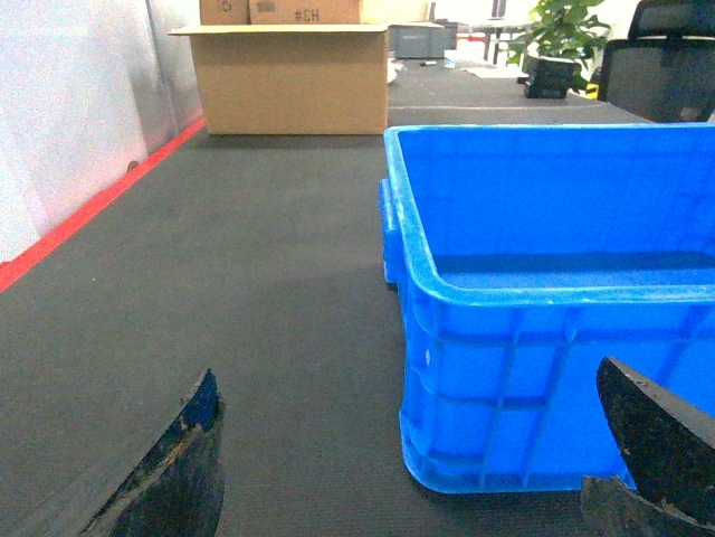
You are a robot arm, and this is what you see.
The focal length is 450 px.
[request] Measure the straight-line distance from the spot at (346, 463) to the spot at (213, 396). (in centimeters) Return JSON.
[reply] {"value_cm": 26}
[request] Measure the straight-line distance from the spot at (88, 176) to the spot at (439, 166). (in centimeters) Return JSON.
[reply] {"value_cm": 66}
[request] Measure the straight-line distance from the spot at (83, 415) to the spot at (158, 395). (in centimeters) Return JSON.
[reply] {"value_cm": 6}
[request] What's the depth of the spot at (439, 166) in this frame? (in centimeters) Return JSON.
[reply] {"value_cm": 50}
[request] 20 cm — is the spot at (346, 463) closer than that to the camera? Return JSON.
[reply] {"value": false}
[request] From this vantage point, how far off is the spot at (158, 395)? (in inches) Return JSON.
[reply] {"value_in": 15}
